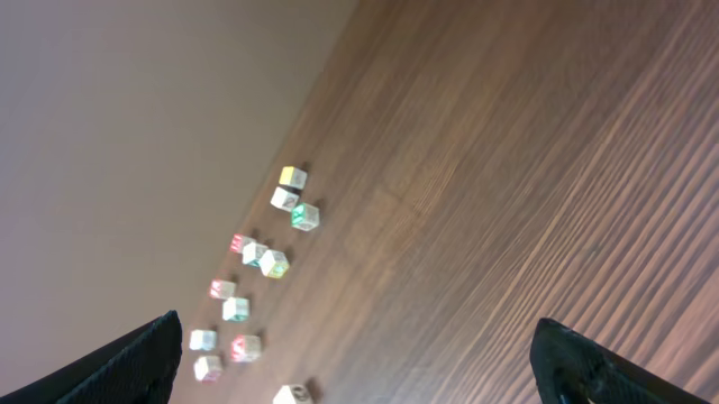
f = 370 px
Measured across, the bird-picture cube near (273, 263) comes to 4.4 cm.
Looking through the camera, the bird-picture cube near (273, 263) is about 55.7 cm away.
